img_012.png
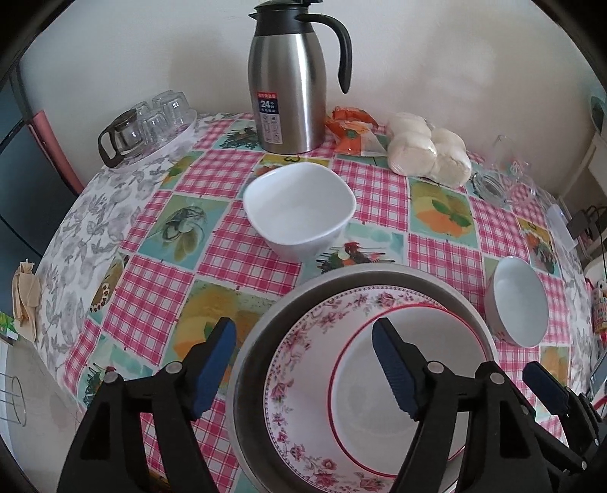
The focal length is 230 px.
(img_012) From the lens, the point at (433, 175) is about 31.5 cm away.
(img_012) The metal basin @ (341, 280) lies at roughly 18.9 cm from the camera.
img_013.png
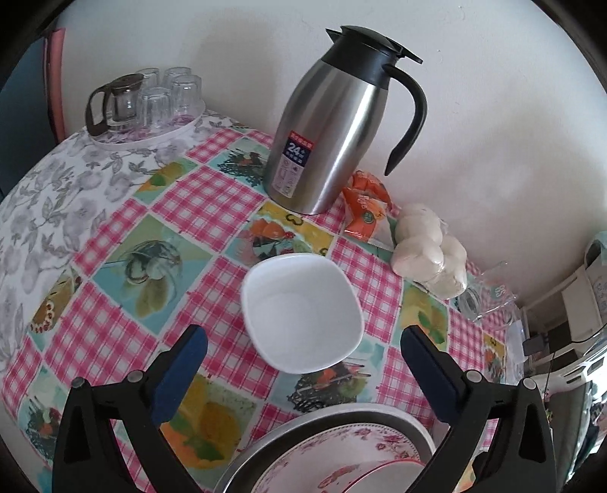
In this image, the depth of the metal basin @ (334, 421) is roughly 15.9 cm.
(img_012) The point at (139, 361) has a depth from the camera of 20.7 cm.
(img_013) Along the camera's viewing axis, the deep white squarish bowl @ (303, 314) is 26.1 cm out.
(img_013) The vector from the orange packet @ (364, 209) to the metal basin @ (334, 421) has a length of 27.9 cm.
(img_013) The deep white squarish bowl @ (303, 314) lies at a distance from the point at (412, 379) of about 17.9 cm.
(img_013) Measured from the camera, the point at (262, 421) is 19.0 cm away.
